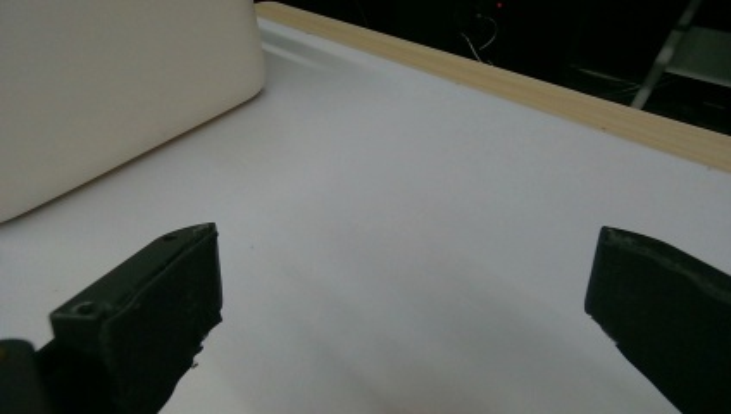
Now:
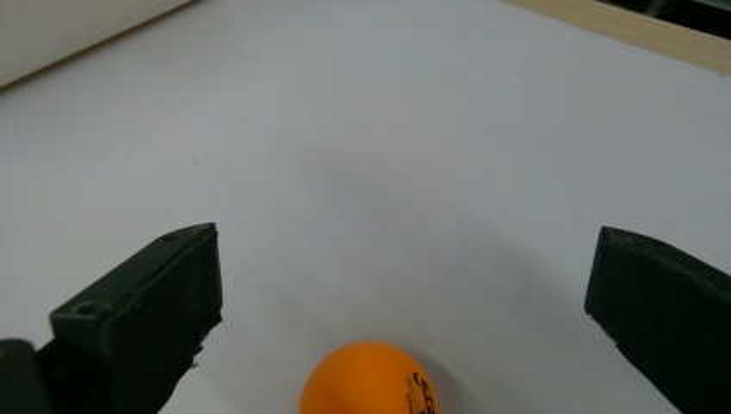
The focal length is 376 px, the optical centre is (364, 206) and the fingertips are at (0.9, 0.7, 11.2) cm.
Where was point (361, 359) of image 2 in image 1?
out of view
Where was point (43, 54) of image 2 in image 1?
[125, 151]
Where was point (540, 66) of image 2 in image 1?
[548, 158]
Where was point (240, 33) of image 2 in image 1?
[287, 130]
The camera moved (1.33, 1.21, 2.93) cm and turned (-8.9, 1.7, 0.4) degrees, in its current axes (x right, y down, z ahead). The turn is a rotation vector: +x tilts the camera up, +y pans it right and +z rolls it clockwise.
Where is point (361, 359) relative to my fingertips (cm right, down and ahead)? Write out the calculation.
In image 1: out of view, so can't triangulate
Depth by eye ≈ 10.4 cm
Right of the camera = (x − centre x) × depth / focal length = (361 − 364) × 10.4 / 376 = -0.1 cm
Down from the camera = (y − centre y) × depth / focal length = (359 − 206) × 10.4 / 376 = 4.2 cm
Offset = (right, down, depth) − fingertips = (-0.1, 4.2, 10.4) − (0.9, 0.7, 11.2) = (-1.0, 3.5, -0.8) cm
Is that point where the fingertips would close? no
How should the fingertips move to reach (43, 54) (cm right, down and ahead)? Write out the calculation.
In image 1: (125, 151)
Lens distortion: small
Corrected for the turn = (125, 151) rotated by (8.9, -1.7, -0.4) degrees = (99, 90)
Disparity in x = 99 − 43 = 56 px
Pixels from centre = 99 − 364 = -265 px
Depth = (focal length × move right − pixels from centre × move ahead) / disparity = (376 × 1.33 − (-265) × 2.93) / 56 = (500.08 − (-776.45)) / 56 = 1276.53 / 56 = 22.8 cm
Right of the camera ≈ -19.6 cm
Down from the camera ≈ -9.4 cm
Offset = (right, down, depth) − fingertips = (-19.6, -9.4, 22.8) − (0.9, 0.7, 11.2) = (-20.5, -10.1, 11.6) cm
Is that point where the fingertips would close? no
